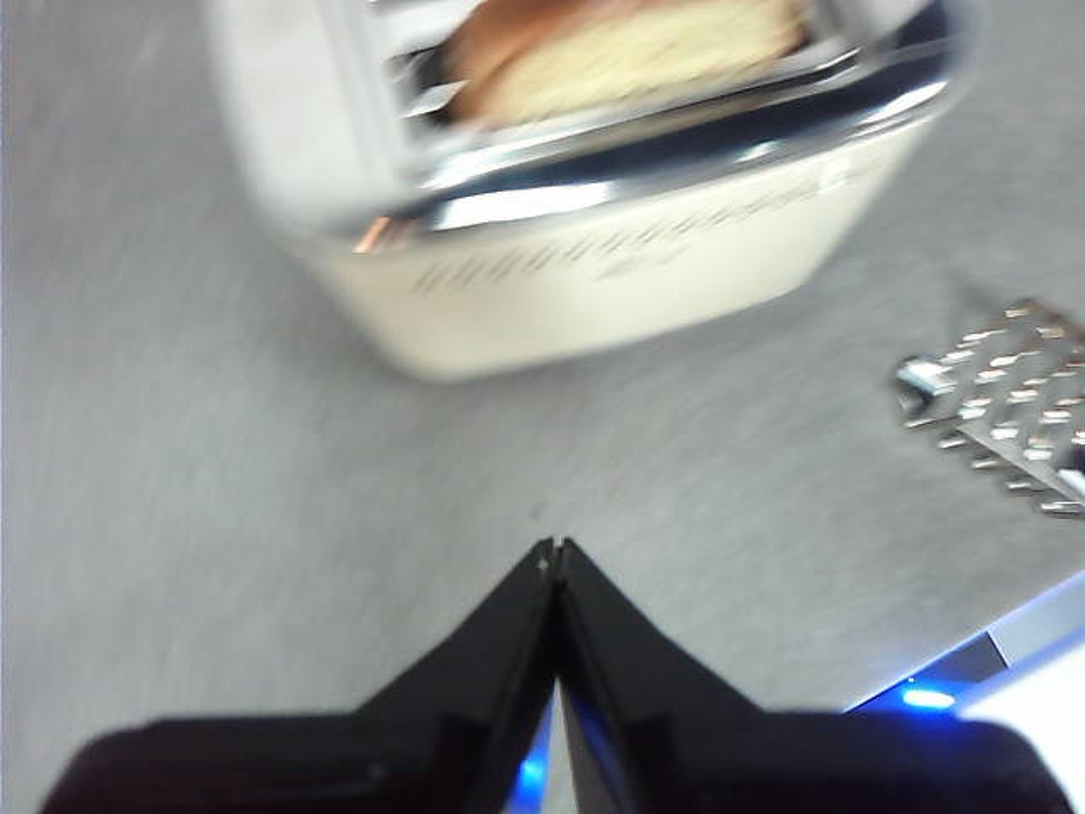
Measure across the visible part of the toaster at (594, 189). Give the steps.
Actual span ≈ 22.8 cm
Endpoints: (251, 189), (879, 189)
Span in the image = 879 - 251 = 628 px
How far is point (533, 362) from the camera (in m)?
0.40
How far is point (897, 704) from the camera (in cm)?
37.3
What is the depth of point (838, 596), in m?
0.39
